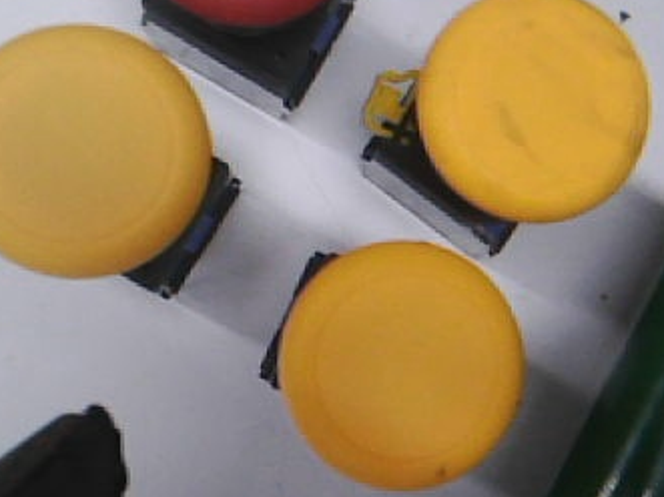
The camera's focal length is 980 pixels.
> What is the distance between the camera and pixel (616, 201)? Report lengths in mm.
233 mm.
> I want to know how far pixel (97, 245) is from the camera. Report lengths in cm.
14.9 cm.
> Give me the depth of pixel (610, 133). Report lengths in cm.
15.6 cm.
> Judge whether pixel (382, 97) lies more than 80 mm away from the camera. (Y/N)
Y.
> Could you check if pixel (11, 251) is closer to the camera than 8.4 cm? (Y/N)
N.
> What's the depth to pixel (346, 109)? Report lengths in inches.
9.1 in.
